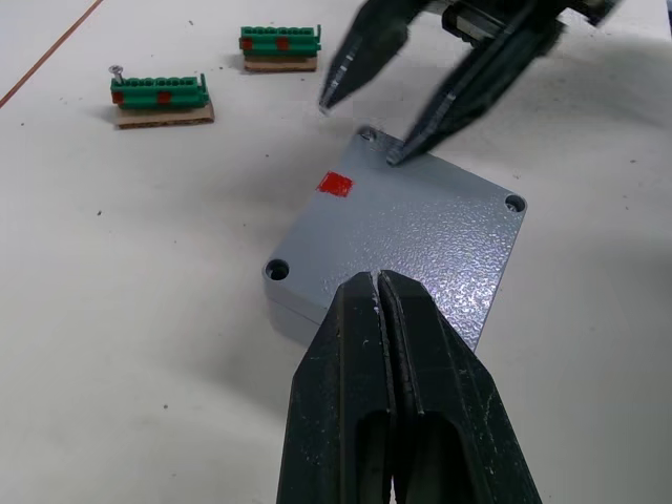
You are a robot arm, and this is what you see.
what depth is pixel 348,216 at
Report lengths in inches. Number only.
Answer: 5.7
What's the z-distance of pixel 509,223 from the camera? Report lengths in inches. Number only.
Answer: 5.9
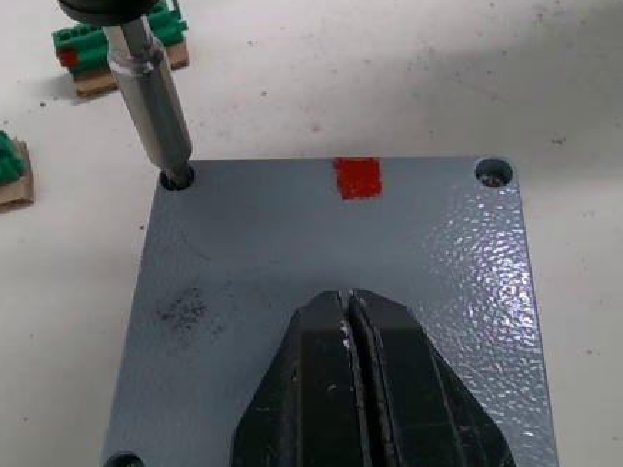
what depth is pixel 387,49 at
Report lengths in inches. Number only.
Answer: 8.6
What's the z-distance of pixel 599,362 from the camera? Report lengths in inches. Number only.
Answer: 6.1
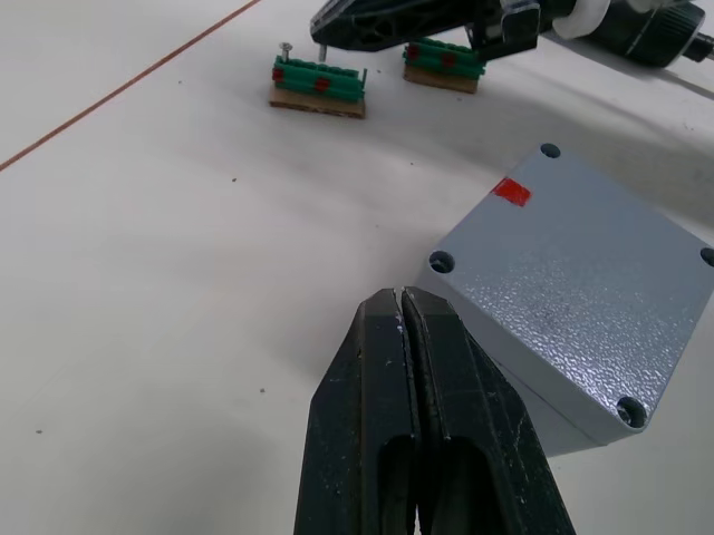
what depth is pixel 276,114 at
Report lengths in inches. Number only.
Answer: 9.1
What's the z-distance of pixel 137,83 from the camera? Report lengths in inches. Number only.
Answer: 9.2
